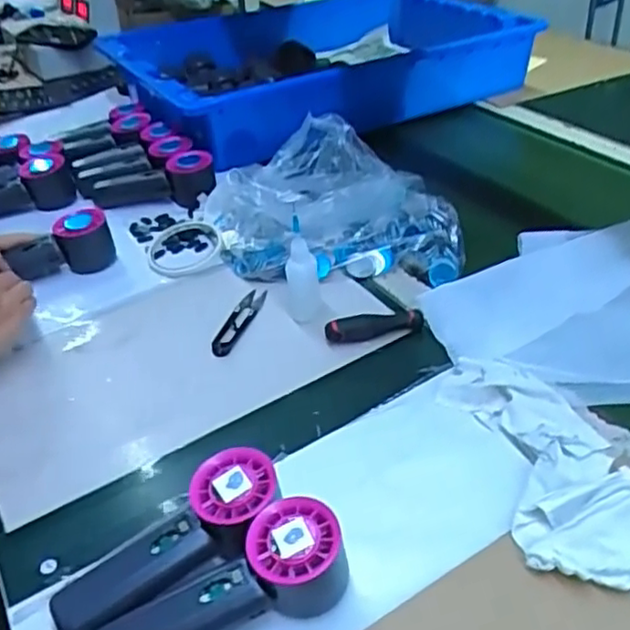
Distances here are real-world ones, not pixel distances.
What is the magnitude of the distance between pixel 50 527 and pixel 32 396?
149mm

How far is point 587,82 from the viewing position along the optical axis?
1.24m

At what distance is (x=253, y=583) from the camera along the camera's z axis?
0.40 meters

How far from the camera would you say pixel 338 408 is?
1.825 feet

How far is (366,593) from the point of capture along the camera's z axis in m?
0.42

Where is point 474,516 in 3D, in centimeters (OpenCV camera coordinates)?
(10.9, 13.8, 45.9)

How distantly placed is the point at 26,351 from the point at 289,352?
0.849ft

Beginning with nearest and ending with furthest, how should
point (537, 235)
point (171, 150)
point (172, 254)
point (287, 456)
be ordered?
point (287, 456) → point (537, 235) → point (172, 254) → point (171, 150)

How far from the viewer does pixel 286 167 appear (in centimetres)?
79.2

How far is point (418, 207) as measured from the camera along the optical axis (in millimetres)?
775

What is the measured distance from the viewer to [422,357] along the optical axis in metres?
0.60

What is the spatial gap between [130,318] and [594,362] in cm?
44.0

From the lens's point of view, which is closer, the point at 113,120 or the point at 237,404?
the point at 237,404

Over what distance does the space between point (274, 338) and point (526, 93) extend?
75.5 centimetres

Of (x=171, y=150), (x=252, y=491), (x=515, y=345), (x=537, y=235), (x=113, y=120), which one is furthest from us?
(x=113, y=120)

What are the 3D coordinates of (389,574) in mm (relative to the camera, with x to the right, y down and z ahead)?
(48, 167, 431)

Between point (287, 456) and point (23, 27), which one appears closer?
point (287, 456)

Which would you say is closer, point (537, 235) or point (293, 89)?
point (537, 235)

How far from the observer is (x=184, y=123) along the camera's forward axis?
91.4cm

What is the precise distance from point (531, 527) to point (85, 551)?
0.30 meters

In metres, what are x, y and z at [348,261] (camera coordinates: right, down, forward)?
(0.035, -0.056, 0.705)

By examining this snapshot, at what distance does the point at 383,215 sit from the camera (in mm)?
764

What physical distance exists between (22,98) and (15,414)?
0.81m
